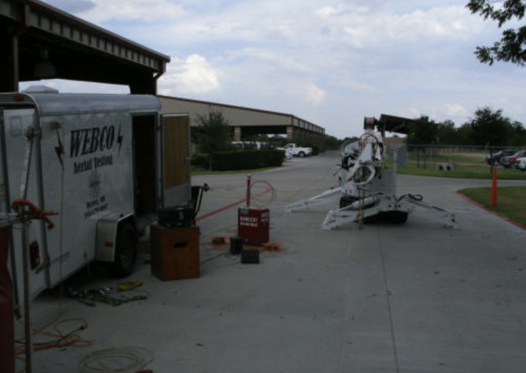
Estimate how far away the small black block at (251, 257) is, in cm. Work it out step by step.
Edge pixels: (240, 257), (259, 257)
Real size ≈ 32.4 cm
Apparent size = 259 - 240 = 19 px
Focal length ≈ 510 px
Depth = focal length × real size / apparent size = 510 × 32.4 / 19 = 869.7 cm
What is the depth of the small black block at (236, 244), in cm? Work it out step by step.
Edge pixels: (236, 236), (236, 255)
Real size ≈ 34.0 cm
Apparent size = 255 - 236 = 19 px
Depth = focal length × real size / apparent size = 510 × 34.0 / 19 = 912.6 cm
